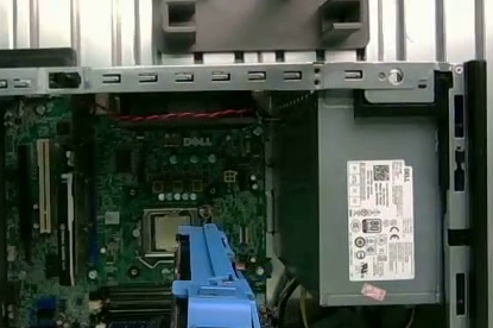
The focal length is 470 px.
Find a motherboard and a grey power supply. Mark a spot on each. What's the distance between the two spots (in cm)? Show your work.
Motherboard: pixel (159, 206), depth ~ 43.9 cm
Grey power supply: pixel (374, 206), depth ~ 30.1 cm
Offset in the image plane ~ 14.5 cm
Depth offset = 43.9 - 30.1 = 13.8 cm
Straight-line distance = sqrt(offset in the image plane**2 + depth offset**2) = sqrt(14.5**2 + 13.8**2) = 20.0 cm
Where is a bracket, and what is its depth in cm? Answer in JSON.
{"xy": [214, 301], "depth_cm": 14.1}
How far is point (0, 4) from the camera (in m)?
0.450
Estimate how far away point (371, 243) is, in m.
0.302
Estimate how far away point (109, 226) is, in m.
0.441
